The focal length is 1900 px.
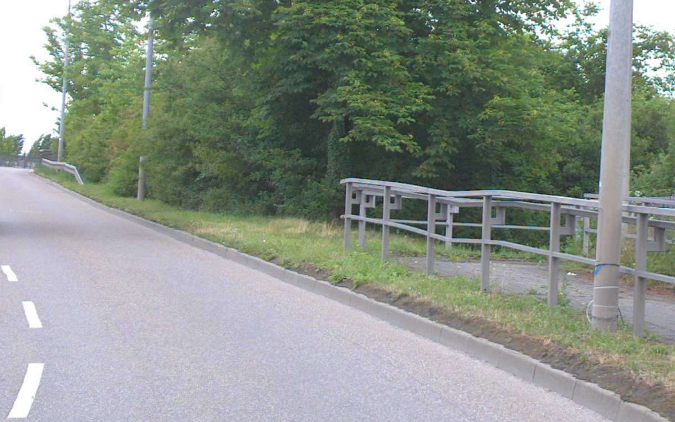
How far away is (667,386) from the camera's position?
438 inches

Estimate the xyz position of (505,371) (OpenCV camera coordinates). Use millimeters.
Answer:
(1239, 1175, 14002)

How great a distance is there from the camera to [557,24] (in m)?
35.9

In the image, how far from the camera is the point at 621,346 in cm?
1342

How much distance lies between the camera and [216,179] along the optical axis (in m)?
43.0

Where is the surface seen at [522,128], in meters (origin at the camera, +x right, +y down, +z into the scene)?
(3.30, -1.47, 33.80)

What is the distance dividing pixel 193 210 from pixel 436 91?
9301 mm

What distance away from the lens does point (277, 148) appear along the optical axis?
38.9 m

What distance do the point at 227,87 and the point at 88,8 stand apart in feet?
132

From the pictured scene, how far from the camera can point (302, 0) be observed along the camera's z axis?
3583 cm

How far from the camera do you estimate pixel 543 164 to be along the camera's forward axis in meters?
37.8

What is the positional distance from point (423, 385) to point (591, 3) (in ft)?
100

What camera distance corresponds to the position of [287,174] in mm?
38880

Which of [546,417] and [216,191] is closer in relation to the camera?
[546,417]

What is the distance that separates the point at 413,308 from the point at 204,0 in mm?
18417

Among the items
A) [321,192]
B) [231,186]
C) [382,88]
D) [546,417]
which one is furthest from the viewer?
[231,186]

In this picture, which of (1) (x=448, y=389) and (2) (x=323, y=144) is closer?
(1) (x=448, y=389)

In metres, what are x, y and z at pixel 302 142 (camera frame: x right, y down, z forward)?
(-0.72, -1.40, 38.85)

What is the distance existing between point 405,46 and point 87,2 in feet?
155

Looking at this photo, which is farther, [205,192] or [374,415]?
[205,192]

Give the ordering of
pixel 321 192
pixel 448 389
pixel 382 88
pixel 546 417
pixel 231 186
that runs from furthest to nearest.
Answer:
pixel 231 186
pixel 321 192
pixel 382 88
pixel 448 389
pixel 546 417

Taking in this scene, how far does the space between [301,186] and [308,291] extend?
16094 millimetres

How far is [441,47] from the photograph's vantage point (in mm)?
34622
